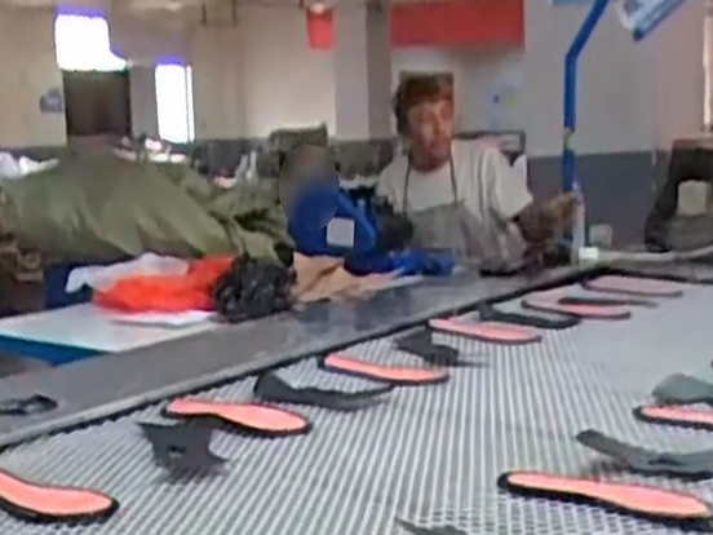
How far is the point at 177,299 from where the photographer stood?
6.777ft

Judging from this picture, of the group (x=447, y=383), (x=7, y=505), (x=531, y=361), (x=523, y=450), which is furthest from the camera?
(x=531, y=361)

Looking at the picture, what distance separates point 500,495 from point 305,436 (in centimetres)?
29.9

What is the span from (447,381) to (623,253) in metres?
1.153

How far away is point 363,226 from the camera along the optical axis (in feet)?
7.851

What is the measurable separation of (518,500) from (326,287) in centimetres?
115.7

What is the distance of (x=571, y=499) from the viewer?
101.5 centimetres

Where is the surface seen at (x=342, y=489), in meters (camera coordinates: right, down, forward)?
(-0.015, 0.245, 1.116)

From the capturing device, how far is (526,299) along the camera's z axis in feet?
6.743

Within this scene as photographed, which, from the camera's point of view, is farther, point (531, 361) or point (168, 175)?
point (168, 175)

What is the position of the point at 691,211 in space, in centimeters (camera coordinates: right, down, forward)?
(79.2, -13.3, 242.4)

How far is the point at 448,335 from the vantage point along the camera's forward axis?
70.07 inches

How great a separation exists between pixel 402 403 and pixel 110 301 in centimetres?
95.8

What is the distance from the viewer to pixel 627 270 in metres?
2.525

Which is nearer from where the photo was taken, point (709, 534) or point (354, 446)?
point (709, 534)

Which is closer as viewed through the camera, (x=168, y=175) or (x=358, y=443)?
(x=358, y=443)

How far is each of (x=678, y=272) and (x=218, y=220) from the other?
43.71 inches

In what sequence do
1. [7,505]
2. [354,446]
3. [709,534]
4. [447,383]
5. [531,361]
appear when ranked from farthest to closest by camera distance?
1. [531,361]
2. [447,383]
3. [354,446]
4. [7,505]
5. [709,534]

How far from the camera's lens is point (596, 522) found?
38.04 inches

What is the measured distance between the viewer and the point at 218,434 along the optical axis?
1.262m

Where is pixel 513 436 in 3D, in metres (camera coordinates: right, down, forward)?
(0.213, 0.229, 1.380)

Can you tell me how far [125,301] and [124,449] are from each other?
96.5 cm

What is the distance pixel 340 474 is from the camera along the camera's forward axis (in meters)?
1.152
